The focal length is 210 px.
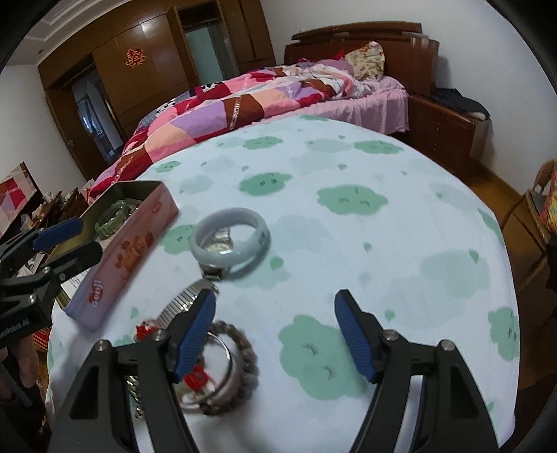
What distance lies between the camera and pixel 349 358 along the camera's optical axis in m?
0.11

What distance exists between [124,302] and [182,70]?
3.38m

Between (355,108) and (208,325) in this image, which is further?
(355,108)

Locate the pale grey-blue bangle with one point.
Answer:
[230, 240]

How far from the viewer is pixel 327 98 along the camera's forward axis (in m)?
0.96

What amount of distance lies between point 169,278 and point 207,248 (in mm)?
48

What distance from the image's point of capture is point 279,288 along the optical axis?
0.515 feet

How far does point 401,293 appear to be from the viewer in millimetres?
126

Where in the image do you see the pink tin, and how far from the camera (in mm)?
(122, 254), 188 mm

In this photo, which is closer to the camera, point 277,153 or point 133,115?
point 277,153

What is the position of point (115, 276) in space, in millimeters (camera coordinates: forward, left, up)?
(180, 166, -41)

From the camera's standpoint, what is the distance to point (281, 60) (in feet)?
8.17

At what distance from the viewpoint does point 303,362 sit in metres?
0.12

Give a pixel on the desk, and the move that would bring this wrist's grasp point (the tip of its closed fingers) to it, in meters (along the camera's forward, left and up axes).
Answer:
(400,244), offset (0.022, -0.104, 0.031)

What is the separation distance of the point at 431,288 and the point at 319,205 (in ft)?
0.42

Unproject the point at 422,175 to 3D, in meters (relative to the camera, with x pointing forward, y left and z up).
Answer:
(0.192, -0.172, 0.071)

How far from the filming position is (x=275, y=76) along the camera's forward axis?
113.6 centimetres

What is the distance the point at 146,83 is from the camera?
2043 mm

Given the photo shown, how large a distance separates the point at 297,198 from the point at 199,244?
109mm

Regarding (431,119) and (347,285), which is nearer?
(347,285)
